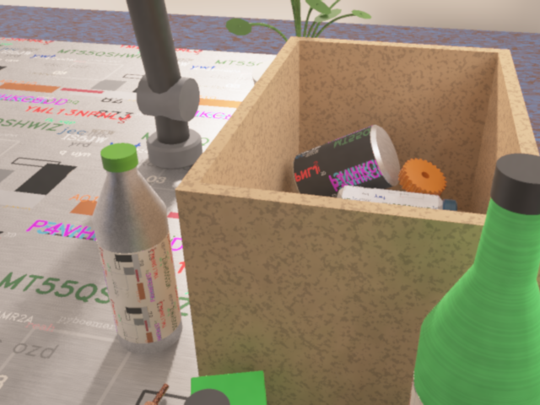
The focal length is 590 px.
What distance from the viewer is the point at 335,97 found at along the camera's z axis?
748 mm

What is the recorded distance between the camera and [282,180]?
2.353 feet

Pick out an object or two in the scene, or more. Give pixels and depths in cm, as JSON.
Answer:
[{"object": "gear", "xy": [422, 178], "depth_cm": 66.1}, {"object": "bolt", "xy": [159, 396], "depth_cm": 53.0}, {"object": "bottle", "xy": [136, 255], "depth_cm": 52.3}, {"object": "can", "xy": [348, 164], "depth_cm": 65.6}]

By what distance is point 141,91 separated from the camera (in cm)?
86.5

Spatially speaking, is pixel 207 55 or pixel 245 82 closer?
pixel 245 82

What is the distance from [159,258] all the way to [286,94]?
0.259m

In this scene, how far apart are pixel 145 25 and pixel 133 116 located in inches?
12.41

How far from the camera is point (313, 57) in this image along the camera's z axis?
2.388ft

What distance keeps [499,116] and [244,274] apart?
32.9 centimetres

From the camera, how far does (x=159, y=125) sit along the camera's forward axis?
0.891 metres

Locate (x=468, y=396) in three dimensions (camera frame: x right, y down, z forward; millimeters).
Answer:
(106, 104, 312)

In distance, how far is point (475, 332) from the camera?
1.001ft

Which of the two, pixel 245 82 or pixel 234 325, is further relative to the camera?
pixel 245 82

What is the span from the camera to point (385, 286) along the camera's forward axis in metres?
0.423

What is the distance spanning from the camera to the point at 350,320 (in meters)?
0.448

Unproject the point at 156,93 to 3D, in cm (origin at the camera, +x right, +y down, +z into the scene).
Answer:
(-16.4, -15.8, 85.7)

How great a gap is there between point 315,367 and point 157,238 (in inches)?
7.01

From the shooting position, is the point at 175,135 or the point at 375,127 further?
the point at 175,135
